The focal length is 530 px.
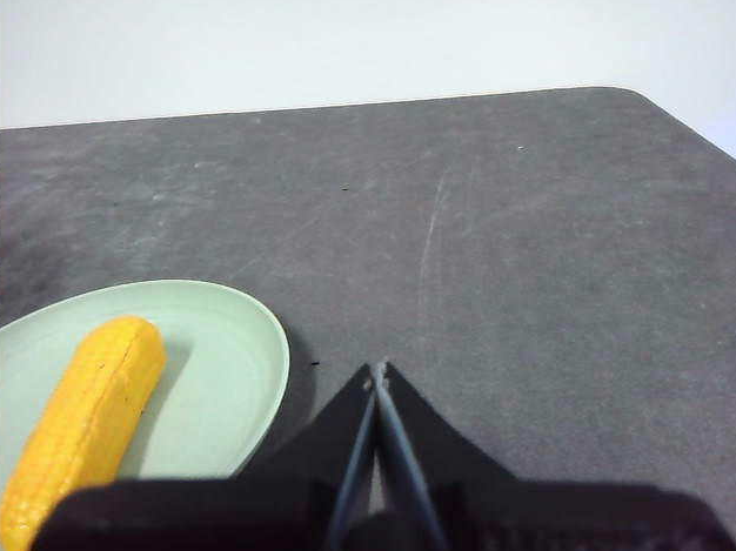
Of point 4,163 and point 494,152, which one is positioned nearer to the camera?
point 494,152

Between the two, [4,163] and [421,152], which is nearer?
[421,152]

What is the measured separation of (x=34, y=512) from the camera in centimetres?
20.6

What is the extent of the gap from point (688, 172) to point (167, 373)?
1.535 feet

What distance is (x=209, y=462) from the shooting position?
0.257 metres

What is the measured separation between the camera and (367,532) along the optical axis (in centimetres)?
10.3

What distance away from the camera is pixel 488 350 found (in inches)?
12.17

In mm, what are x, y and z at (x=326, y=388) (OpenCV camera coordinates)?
(-23, 63, 296)

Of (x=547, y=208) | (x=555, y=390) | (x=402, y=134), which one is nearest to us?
(x=555, y=390)

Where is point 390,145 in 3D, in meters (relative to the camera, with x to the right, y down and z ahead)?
(0.026, -0.149, 0.602)

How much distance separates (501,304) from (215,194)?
1.034 ft

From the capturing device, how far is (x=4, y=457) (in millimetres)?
268

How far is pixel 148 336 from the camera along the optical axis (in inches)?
11.50

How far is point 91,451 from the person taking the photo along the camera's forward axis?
230 mm

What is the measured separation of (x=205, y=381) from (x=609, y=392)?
22.0cm

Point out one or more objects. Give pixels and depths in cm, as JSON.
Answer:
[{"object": "plate", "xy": [245, 371], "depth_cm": 30.4}, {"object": "corn", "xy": [91, 417], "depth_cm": 23.9}]

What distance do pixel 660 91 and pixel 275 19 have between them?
52.3cm

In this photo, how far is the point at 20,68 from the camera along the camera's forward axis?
731 mm
